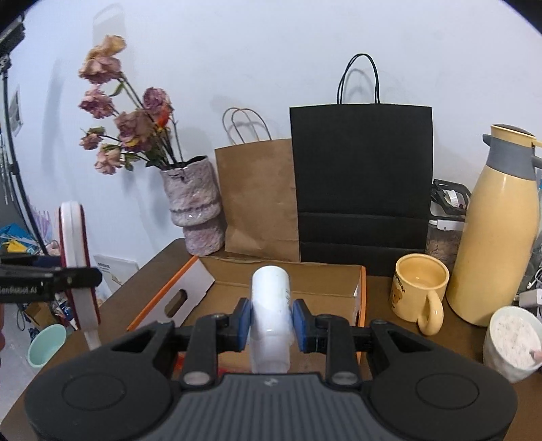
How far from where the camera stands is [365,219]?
1.459ft

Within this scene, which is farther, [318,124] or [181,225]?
[181,225]

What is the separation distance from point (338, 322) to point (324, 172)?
38.6 centimetres

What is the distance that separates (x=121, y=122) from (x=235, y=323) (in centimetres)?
49.6

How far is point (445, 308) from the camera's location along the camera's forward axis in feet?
1.193

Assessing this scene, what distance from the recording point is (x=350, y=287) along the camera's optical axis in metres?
0.433

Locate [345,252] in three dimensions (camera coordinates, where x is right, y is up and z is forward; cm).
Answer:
(14.6, -1.6, 49.2)

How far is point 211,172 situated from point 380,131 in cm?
42.9

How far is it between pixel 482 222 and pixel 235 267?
1.498 ft

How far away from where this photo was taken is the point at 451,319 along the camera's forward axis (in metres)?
0.341

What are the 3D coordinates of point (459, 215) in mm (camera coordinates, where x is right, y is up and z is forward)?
(351, 54, 375)

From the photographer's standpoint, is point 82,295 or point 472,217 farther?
point 472,217

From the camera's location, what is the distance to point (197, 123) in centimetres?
58.2

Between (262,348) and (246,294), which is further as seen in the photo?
(246,294)

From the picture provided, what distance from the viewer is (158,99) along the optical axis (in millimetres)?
379

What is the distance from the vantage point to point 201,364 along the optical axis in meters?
0.063

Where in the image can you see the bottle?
(271, 309)

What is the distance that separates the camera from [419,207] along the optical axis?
39.0 centimetres
